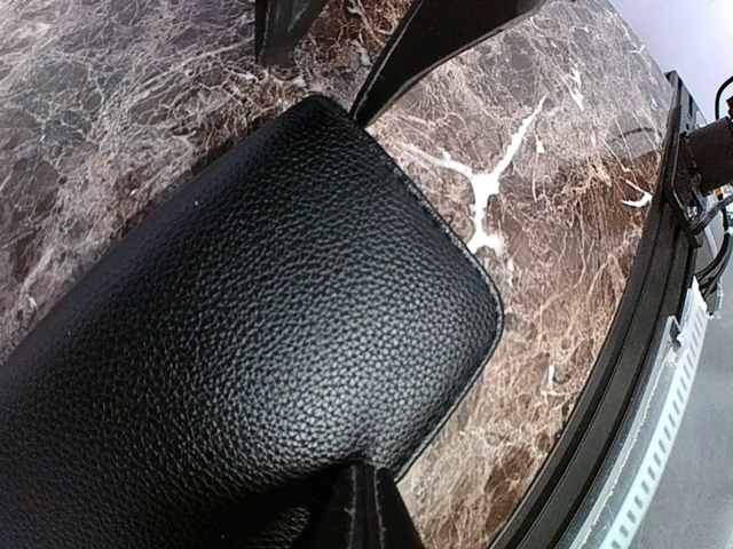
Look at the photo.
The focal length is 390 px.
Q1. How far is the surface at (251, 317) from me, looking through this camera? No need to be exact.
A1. 0.09 m from the camera.

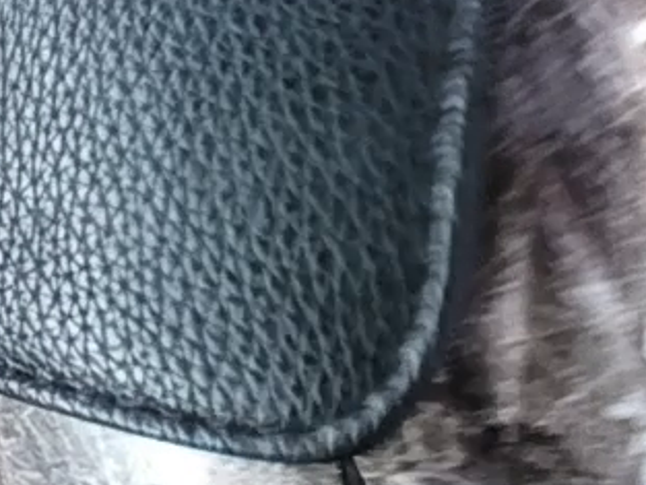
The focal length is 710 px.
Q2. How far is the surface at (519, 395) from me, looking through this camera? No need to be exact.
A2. 0.11 m from the camera.

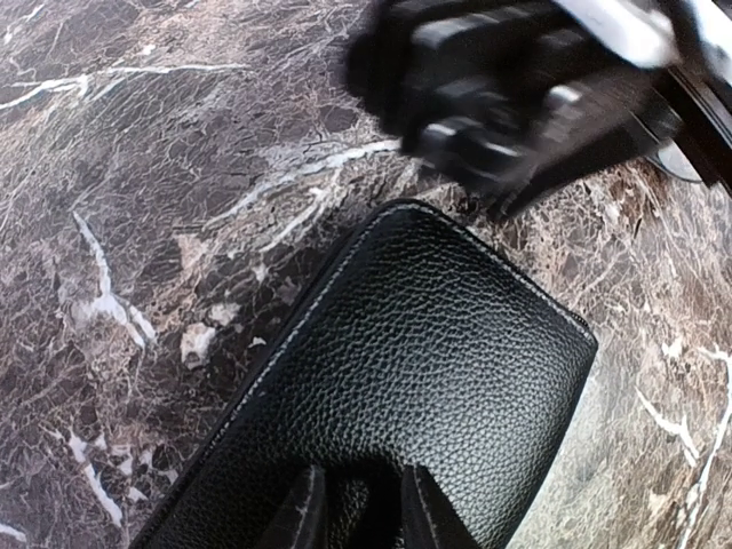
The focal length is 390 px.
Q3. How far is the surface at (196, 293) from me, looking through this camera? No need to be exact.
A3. 0.14 m from the camera.

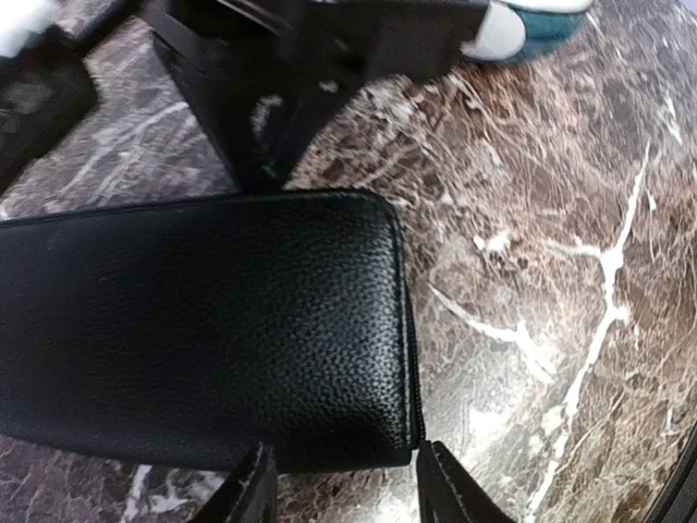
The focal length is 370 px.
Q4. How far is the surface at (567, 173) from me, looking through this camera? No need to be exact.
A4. 0.17 m from the camera.

